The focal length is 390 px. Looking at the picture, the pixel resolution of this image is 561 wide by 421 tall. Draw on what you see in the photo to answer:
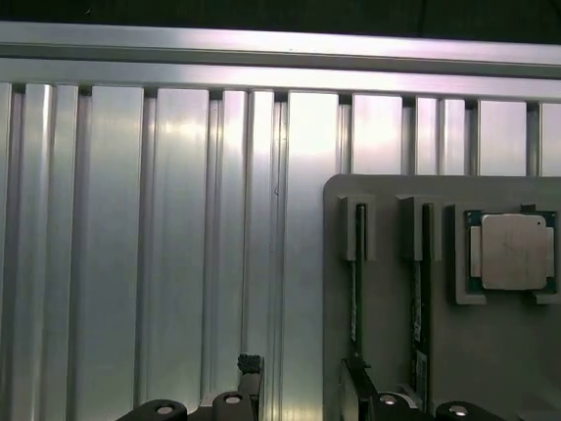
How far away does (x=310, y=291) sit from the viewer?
0.229 meters

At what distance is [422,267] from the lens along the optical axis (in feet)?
0.681

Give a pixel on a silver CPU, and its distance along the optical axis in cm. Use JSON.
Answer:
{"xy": [511, 251], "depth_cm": 21.4}

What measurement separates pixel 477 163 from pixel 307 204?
4.29 inches

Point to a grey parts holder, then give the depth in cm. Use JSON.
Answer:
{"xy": [480, 355], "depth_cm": 22.3}

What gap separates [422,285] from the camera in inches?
8.17

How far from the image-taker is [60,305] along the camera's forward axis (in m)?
0.228

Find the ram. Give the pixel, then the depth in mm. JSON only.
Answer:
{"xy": [354, 278], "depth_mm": 209}

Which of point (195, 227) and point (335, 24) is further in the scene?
point (335, 24)

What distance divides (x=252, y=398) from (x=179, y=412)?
21 millimetres

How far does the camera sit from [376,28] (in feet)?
3.627

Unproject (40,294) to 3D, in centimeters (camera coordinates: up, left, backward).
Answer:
(-5.0, 14.4, -22.9)

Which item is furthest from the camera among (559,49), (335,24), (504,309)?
(335,24)

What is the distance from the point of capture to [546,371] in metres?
0.224

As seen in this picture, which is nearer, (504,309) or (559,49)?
(504,309)

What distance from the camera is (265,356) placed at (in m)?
0.228

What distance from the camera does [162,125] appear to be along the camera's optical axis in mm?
237

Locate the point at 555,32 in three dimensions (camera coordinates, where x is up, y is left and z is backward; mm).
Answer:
(522, -809, -1132)

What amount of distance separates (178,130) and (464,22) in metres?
1.178

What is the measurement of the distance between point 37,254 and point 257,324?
0.455 feet
